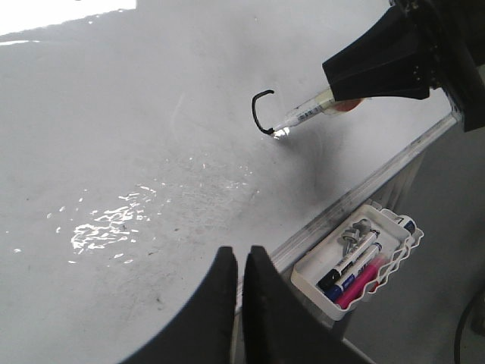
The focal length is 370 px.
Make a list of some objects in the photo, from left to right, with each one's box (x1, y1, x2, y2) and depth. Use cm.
- white plastic basket: [291, 205, 424, 321], 59.2 cm
- blue marker: [324, 242, 382, 302], 51.1 cm
- pink marker: [335, 253, 389, 309], 52.5 cm

